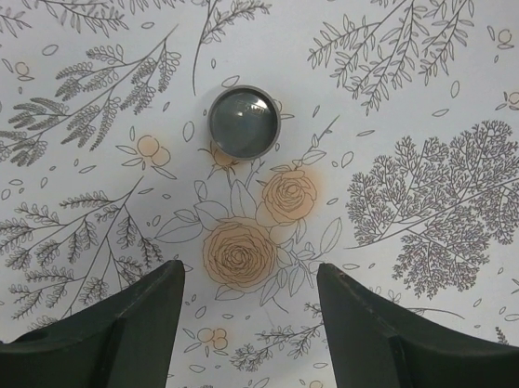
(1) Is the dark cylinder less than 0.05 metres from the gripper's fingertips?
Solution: No.
